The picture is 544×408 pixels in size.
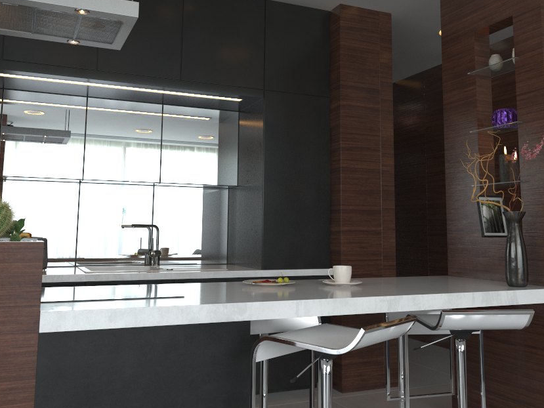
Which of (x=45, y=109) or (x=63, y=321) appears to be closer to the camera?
(x=63, y=321)

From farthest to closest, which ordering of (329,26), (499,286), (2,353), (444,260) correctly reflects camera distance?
(444,260)
(329,26)
(499,286)
(2,353)

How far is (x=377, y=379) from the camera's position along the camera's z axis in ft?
12.6

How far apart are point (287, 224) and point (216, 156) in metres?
0.76

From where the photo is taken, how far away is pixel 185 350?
6.99 feet

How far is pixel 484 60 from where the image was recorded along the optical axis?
3.12 metres

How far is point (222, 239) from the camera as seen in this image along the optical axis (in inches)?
170

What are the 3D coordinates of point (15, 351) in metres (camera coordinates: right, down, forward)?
(-0.75, 0.43, 1.75)

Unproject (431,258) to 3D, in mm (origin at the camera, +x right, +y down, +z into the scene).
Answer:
(1464, 493, 5352)

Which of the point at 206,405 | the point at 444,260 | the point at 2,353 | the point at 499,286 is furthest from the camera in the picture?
the point at 444,260

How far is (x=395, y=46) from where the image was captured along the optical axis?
477 centimetres

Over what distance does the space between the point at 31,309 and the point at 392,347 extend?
2681mm

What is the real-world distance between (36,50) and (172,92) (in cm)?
82

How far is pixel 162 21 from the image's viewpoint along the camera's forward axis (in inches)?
138

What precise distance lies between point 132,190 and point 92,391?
222 cm

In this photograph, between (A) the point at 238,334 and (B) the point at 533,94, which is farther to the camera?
(B) the point at 533,94

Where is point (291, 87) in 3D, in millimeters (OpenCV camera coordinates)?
(128, -781, 3835)

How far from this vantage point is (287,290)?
7.90 ft

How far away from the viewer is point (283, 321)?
2.54 m

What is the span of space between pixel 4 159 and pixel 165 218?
112 cm

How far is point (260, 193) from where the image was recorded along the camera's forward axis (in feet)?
12.4

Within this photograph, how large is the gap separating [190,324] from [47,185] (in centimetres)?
216

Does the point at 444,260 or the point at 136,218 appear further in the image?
the point at 444,260
